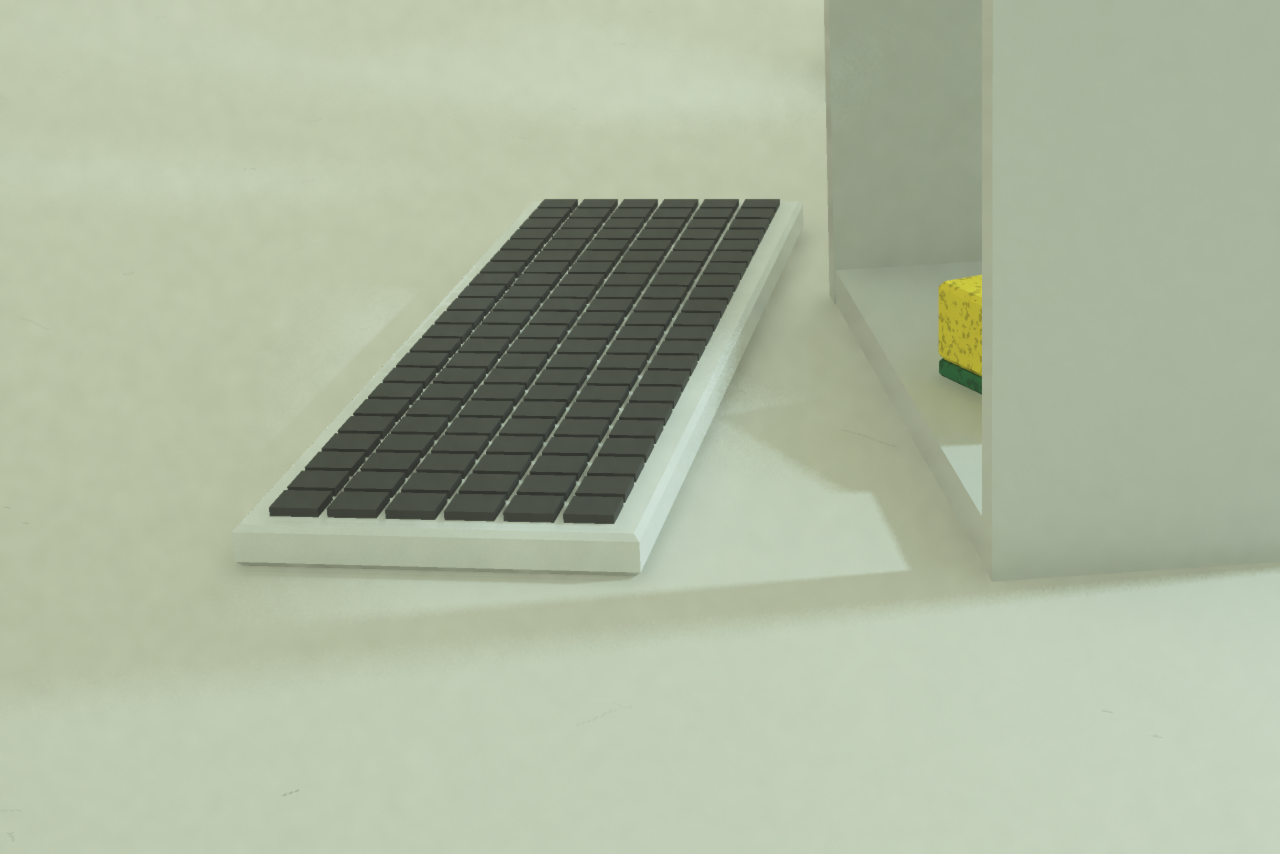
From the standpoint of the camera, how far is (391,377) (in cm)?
92.7

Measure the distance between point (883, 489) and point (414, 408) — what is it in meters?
0.170

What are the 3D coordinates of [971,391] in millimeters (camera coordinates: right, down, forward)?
(116, -12, 890)

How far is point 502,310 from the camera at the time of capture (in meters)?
1.009

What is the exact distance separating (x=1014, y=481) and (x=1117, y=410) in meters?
0.037

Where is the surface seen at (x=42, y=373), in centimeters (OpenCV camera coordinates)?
(-23.8, -2.1, 101.0)

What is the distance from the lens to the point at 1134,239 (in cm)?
73.1

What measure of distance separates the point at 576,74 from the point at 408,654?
35.33 inches

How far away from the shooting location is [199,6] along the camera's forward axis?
190.9 centimetres

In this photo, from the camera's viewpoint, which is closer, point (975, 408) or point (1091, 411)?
point (1091, 411)

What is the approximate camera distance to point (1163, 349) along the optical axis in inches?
29.21

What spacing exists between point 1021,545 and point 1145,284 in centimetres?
8.6

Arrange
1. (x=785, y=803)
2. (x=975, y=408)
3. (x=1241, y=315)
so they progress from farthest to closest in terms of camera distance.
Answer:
(x=975, y=408) → (x=1241, y=315) → (x=785, y=803)

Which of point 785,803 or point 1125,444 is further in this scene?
point 1125,444

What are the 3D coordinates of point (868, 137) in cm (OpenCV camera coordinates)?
(9.3, -11.8, 103.6)

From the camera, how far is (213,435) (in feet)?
3.038

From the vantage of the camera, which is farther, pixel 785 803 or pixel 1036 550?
pixel 1036 550

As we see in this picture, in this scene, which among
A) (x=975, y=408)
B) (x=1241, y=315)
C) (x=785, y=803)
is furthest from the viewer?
(x=975, y=408)

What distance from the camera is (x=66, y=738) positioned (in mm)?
683

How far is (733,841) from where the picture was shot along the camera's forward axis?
611mm

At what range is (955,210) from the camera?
1.048 m

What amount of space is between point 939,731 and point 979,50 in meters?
0.436

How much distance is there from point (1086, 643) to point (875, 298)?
0.317 m
